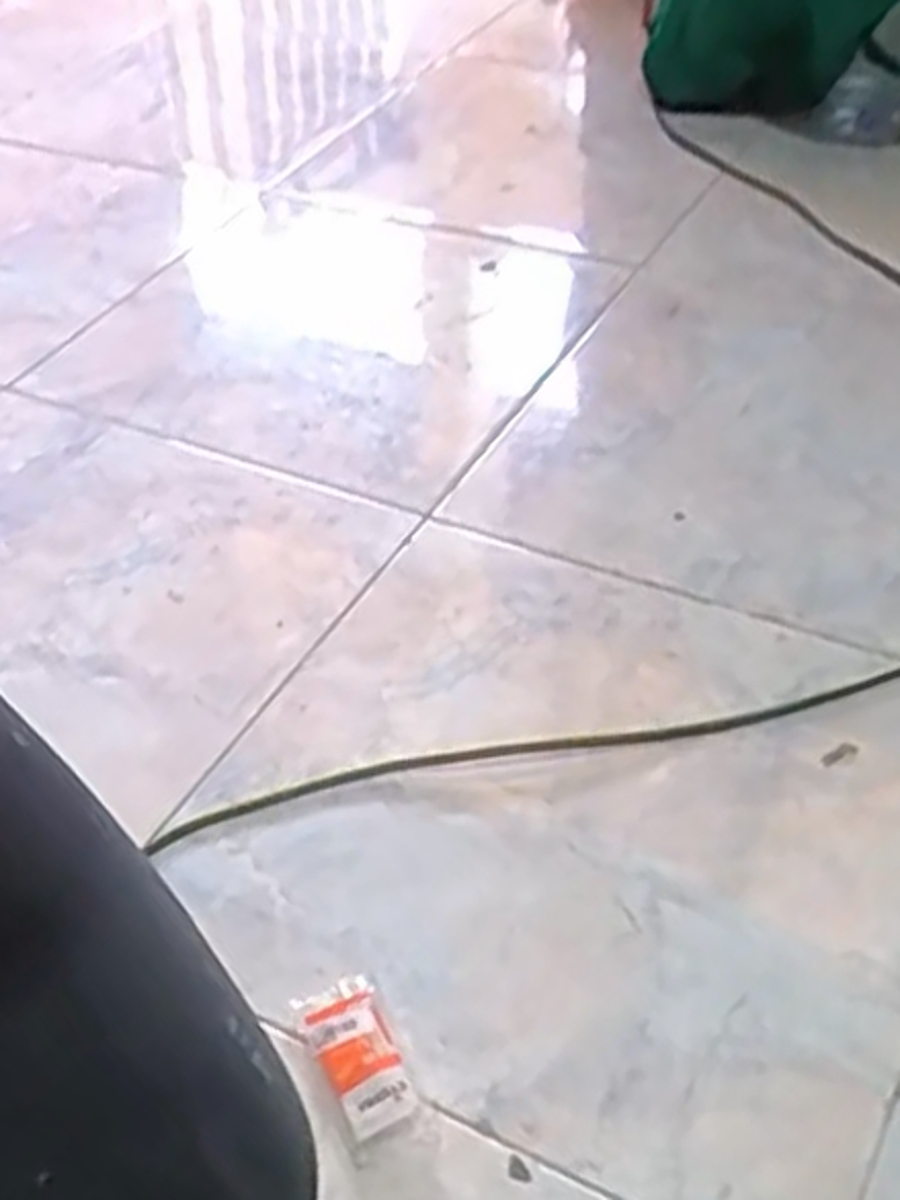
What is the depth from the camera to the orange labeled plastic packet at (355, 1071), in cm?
61.4
